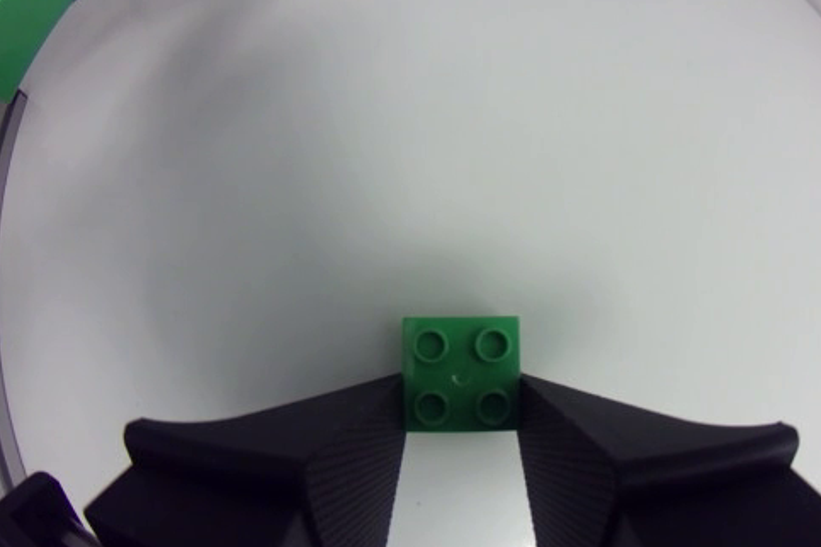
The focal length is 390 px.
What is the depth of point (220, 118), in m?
0.14
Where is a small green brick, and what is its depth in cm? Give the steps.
Pixel: (461, 350)
Edge pixels: (403, 373), (519, 373)
Span in pixels = 519 − 403 = 116 px
Real span ≈ 3.2 cm
Distance from the camera = focal length × real span ÷ span in pixels = 390 × 3.2 ÷ 116 = 10.8 cm
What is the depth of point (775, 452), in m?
0.04
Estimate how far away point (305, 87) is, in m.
0.14
